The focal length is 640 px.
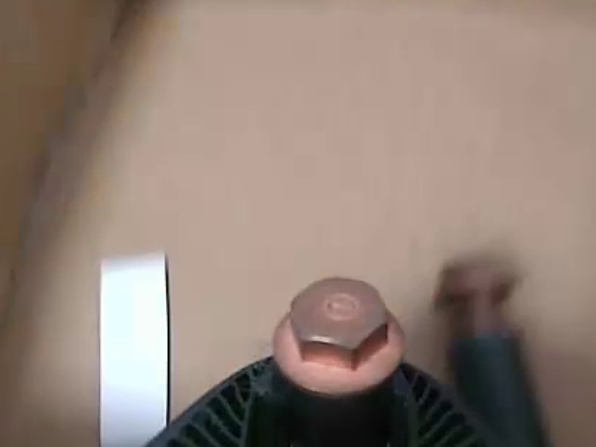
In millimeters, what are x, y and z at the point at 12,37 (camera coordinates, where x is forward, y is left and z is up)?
(202, 81, 53)

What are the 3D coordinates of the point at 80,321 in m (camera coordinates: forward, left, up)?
(0.195, 0.062, -0.029)

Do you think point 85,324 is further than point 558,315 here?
Yes

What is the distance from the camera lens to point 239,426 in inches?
4.15

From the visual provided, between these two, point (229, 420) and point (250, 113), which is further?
point (250, 113)

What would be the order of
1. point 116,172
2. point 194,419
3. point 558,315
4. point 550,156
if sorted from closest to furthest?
point 194,419, point 558,315, point 550,156, point 116,172

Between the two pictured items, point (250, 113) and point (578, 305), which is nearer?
point (578, 305)

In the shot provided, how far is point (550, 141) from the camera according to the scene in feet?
0.646

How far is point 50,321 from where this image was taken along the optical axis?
196 mm

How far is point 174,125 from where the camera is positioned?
0.731ft

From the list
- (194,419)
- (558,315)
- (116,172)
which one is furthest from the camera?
(116,172)

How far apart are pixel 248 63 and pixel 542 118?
3.95 inches

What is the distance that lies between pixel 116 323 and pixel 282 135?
7.7cm

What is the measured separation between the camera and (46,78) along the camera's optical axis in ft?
0.707

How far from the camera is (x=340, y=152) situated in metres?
0.208

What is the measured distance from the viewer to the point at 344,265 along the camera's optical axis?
0.189 meters

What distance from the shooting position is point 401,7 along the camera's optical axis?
22.7 cm

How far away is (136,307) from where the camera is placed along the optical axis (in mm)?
195

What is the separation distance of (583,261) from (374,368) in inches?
3.94

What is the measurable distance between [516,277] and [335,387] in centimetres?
9.3

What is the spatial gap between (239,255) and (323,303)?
0.295ft

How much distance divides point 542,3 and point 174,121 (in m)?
0.128

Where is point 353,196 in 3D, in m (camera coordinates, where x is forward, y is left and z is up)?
(0.200, -0.017, 0.008)
